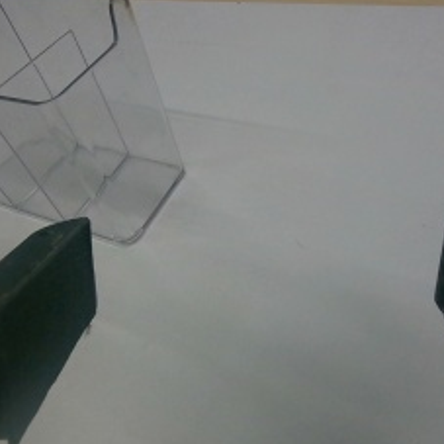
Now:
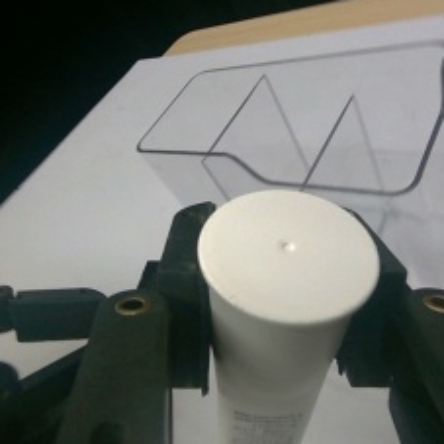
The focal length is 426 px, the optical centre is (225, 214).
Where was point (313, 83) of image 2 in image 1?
[40, 12]
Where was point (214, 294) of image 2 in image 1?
out of view
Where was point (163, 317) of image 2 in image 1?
on the gripper
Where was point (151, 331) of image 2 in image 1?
on the gripper
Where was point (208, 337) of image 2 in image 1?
on the gripper
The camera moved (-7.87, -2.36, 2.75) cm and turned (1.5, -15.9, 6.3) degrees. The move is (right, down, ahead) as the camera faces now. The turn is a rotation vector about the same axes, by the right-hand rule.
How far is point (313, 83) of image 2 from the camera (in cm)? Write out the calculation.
In image 1: (40, 12)
Lens distortion: small
With the camera's turn undone = (40, 12) rotated by (-1.5, 15.9, -6.3) degrees = (151, 54)
Disparity in x = 151 - 313 = -162 px
Pixels from centre = 151 - 225 = -74 px
Depth = (focal length * move right - pixels from centre * move ahead) / disparity = (426 * (-7.87) - (-74) * 2.75) / (-162) = (-3352.62 - (-203.5)) / (-162) = -3149.12 / (-162) = 19.4 cm
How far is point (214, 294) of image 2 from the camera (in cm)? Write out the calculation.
In image 1: out of view, so can't triangulate
Estimated depth ~ 7.1 cm
